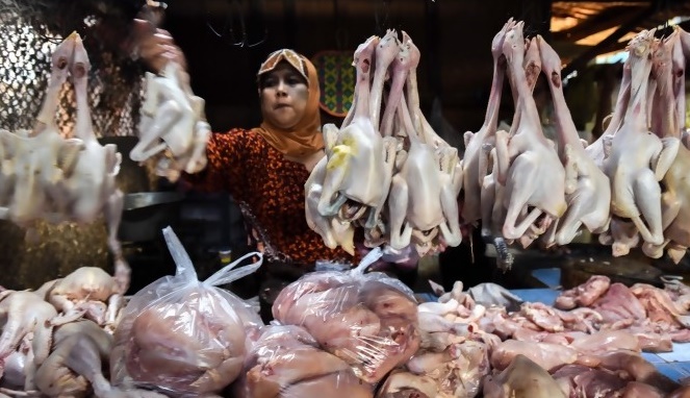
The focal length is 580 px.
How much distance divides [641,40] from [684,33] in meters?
0.13

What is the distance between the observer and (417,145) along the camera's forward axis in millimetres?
1263

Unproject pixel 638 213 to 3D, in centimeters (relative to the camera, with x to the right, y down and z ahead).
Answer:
(65, 3, 129)

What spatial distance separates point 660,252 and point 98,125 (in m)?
1.64

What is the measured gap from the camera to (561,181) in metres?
1.22

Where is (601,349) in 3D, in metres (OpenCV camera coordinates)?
(0.80, 0.47, 1.81)

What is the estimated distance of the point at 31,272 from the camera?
2.26 m

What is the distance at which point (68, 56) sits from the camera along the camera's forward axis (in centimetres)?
118

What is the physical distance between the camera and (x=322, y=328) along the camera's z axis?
138cm

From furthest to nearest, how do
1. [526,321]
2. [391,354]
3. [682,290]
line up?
[682,290]
[526,321]
[391,354]

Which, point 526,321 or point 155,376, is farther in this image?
point 526,321

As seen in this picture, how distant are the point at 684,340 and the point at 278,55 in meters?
1.77

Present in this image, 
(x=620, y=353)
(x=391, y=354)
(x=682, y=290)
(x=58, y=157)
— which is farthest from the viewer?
(x=682, y=290)

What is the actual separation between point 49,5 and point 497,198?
1433mm

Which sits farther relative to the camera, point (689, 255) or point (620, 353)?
point (689, 255)

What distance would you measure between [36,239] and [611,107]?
2187mm

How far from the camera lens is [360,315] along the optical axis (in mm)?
1378

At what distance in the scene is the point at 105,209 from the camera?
3.93 feet

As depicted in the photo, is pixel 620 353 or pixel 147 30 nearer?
pixel 147 30

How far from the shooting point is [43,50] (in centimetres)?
174

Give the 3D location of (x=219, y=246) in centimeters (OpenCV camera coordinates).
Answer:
(-53, 20, 245)

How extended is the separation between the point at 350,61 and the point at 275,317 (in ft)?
4.17

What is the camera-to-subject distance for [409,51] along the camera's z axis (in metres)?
1.27
